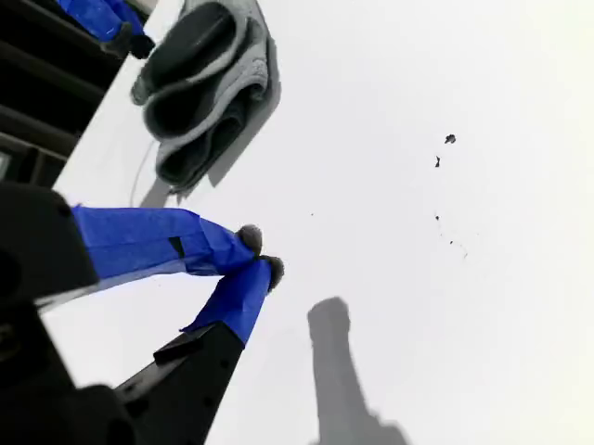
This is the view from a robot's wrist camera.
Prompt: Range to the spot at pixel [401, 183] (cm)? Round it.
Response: 16 cm

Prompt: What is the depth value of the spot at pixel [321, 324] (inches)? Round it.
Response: 7 in

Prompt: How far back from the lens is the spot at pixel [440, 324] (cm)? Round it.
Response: 13 cm

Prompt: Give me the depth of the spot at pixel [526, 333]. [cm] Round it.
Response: 11 cm

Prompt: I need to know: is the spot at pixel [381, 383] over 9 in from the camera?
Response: Nope

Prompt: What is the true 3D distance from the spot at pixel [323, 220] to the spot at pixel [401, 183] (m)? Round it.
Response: 0.04 m

